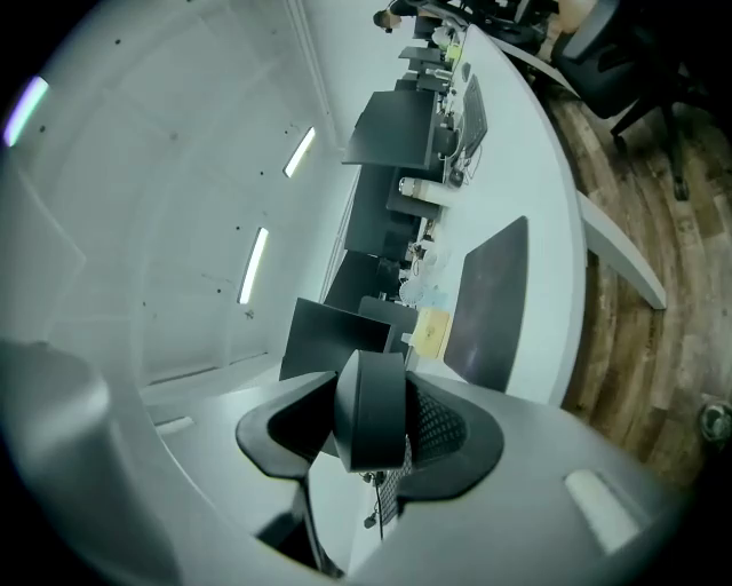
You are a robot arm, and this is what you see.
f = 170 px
proximity winner pixel (213, 362) vs pixel (333, 207):
Pixel (213, 362).
dark mouse pixel:
(371, 414)
